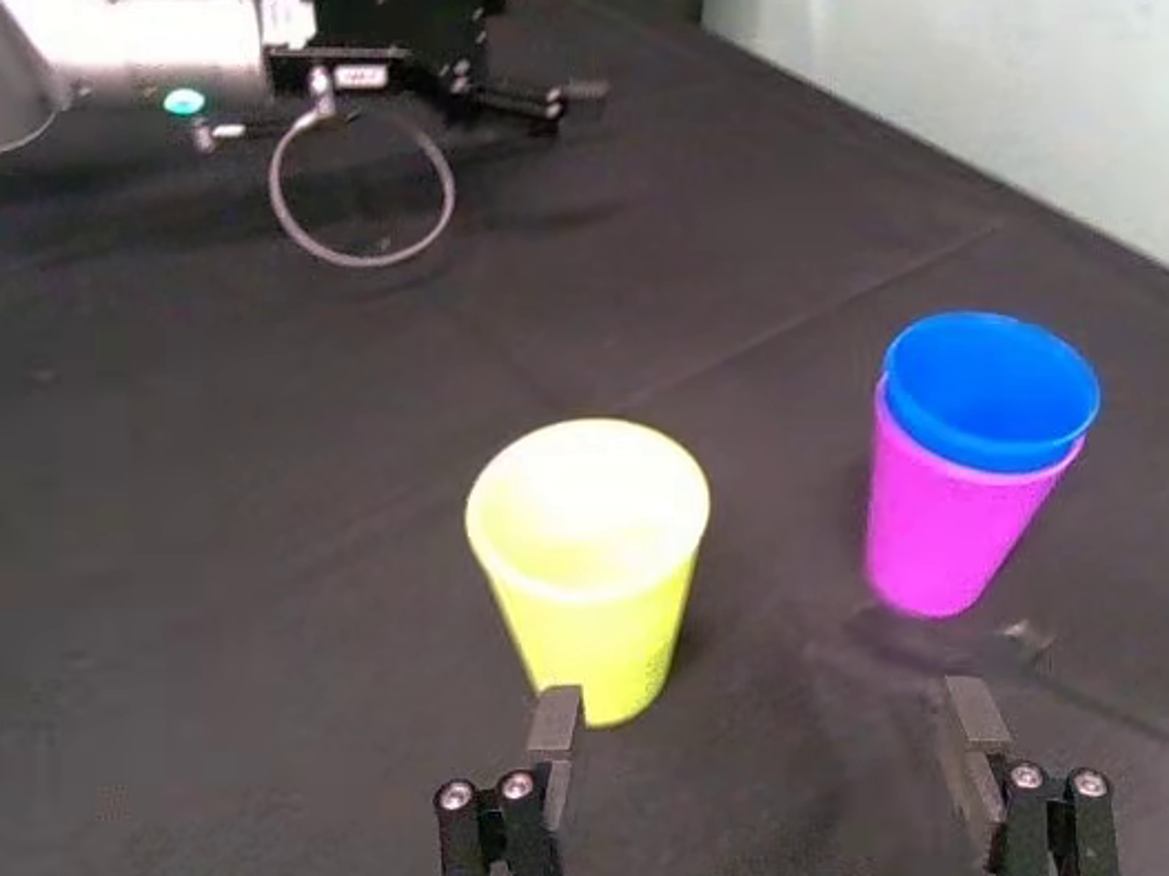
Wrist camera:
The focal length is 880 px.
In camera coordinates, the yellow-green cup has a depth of 0.268m.
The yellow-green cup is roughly 0.059m across.
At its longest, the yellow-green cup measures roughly 0.085m.
